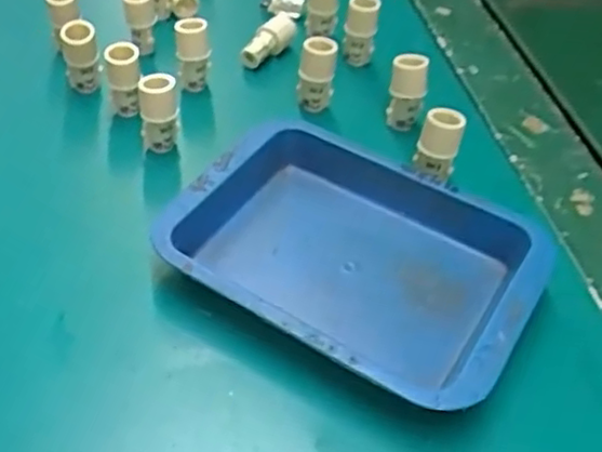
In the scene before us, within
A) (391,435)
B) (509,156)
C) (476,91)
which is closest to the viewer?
(391,435)

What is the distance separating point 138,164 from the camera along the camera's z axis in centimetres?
39.2

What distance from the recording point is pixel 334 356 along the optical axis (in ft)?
0.939

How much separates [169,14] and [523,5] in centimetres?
26.8

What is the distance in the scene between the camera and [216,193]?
13.70 inches

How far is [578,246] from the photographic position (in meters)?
0.374

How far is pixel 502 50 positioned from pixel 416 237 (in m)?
0.194

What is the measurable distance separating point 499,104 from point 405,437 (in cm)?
24.1

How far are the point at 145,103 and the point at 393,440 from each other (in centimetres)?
21.3

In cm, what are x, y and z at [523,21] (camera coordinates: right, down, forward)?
(17.0, -15.8, 57.3)

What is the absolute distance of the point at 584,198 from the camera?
1.304ft

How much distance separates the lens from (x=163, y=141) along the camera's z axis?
0.392 meters

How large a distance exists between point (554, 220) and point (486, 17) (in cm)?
19.8

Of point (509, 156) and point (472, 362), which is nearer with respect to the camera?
point (472, 362)

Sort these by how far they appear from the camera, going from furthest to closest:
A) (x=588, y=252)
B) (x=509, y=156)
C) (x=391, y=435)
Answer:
(x=509, y=156), (x=588, y=252), (x=391, y=435)

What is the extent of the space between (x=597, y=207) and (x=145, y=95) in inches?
9.59

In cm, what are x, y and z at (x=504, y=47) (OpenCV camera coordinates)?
(13.6, -12.1, 50.3)

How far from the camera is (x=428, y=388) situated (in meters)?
0.281

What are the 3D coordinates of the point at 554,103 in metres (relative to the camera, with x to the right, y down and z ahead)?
(0.155, -0.076, 0.461)

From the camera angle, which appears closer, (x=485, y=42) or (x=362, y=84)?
(x=362, y=84)

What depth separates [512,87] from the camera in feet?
1.516

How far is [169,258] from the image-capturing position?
313mm
